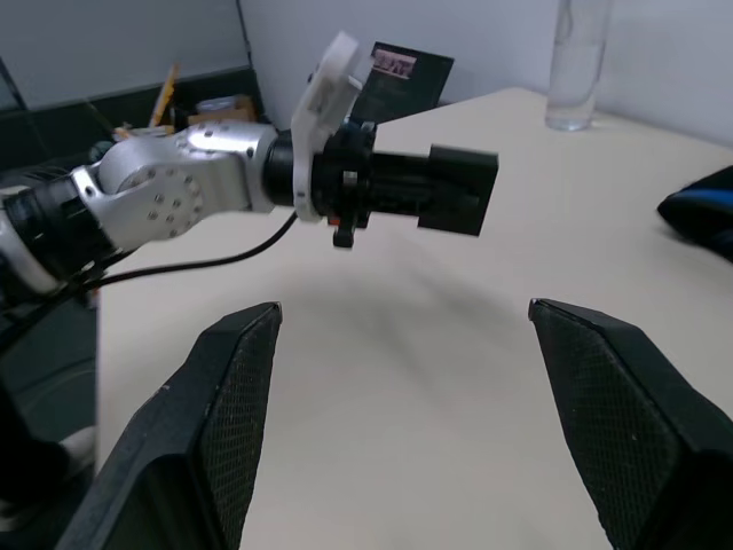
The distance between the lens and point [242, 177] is 0.30 metres.
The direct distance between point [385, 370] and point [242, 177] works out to 0.17 metres.
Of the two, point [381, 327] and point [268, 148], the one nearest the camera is point [268, 148].
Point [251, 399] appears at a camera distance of 0.08 metres.
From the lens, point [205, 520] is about 0.06 metres away.
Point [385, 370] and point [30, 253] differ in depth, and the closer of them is point [30, 253].
